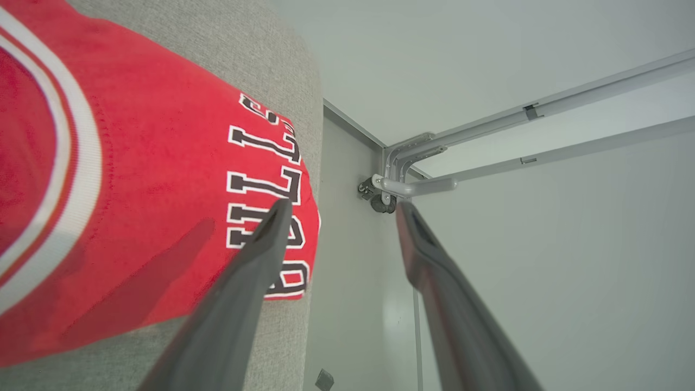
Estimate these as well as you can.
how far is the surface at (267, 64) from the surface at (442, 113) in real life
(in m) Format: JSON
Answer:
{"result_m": 0.622}
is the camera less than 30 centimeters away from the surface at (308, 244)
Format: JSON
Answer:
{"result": true}
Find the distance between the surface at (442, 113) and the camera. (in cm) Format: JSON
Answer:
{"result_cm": 74.4}
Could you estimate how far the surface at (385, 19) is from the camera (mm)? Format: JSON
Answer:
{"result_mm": 510}
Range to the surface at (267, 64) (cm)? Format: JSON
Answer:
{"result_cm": 23.4}
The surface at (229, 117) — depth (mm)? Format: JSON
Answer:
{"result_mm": 159}
